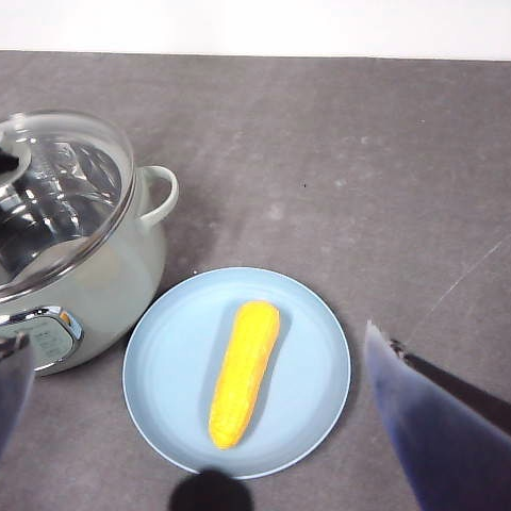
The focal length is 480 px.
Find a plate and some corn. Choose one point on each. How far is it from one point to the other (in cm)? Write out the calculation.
Plate: pixel (172, 394), depth ≈ 43.1 cm
Corn: pixel (245, 372), depth ≈ 39.8 cm
Gap in the image plane ≈ 6.8 cm
Depth gap = 43.1 - 39.8 = 3.3 cm
Distance = sqrt(gap in the image plane^2 + depth gap^2) = sqrt(6.8^2 + 3.3^2) = 7.6 cm
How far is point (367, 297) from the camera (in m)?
0.468
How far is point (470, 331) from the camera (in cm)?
42.8
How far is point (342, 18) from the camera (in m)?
0.699
